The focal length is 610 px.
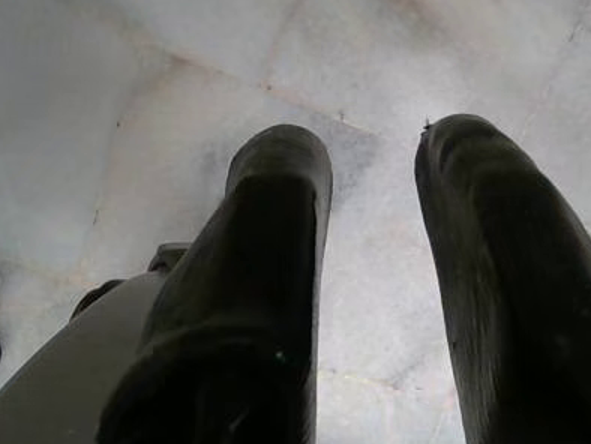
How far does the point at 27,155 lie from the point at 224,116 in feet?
0.632

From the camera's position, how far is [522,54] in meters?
0.606

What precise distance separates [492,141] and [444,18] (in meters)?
0.569

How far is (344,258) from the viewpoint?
637 mm

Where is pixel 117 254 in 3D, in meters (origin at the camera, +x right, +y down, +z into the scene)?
(-0.177, 0.032, 0.632)

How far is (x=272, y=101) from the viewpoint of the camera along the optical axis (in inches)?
24.11

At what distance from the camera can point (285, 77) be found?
0.605m

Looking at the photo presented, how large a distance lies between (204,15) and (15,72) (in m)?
0.186

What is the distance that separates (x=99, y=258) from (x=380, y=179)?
29.4 cm

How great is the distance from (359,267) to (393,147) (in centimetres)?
13.1

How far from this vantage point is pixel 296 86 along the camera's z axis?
1.993 ft

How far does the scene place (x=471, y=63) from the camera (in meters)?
0.609

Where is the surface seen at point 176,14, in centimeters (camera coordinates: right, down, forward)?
(-11.5, -20.2, 59.8)

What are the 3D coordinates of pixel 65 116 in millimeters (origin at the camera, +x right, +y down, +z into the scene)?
(-221, -103, 609)

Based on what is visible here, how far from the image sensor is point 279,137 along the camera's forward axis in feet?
0.291

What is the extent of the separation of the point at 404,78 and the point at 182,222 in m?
0.270

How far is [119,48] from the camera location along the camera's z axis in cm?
60.1

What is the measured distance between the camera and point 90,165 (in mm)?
622
